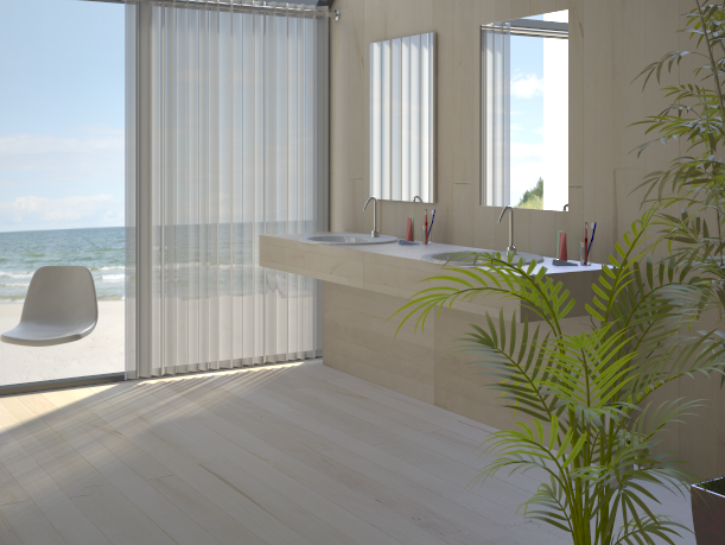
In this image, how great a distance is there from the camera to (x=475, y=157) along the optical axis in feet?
16.4

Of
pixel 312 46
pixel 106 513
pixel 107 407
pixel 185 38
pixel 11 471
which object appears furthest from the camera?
pixel 312 46

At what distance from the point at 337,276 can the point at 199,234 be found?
1.12 meters

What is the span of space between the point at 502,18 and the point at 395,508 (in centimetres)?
228

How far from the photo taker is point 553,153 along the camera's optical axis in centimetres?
450

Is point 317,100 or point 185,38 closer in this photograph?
point 185,38

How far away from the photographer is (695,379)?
386cm

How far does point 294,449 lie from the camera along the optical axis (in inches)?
178

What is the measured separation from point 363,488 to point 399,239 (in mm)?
1915

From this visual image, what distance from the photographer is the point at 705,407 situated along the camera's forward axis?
12.6 feet

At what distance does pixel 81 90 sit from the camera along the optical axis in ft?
50.6

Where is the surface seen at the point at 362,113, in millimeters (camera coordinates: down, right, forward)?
(-908, -2, 5966)

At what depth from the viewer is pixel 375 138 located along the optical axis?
19.0 ft

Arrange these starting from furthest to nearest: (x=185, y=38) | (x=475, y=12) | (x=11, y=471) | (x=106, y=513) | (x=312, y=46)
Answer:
(x=312, y=46), (x=185, y=38), (x=475, y=12), (x=11, y=471), (x=106, y=513)

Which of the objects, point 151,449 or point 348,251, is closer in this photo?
point 151,449

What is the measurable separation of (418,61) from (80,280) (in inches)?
79.5

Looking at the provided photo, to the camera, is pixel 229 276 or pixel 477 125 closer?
pixel 477 125

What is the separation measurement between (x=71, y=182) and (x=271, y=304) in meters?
10.2

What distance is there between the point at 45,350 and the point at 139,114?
10.7 m

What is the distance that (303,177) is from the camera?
242 inches

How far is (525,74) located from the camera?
464cm

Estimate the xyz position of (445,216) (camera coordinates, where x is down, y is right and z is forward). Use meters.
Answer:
(-0.28, 0.42, 5.27)

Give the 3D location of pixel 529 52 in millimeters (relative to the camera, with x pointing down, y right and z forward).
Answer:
(-980, 747, 4596)
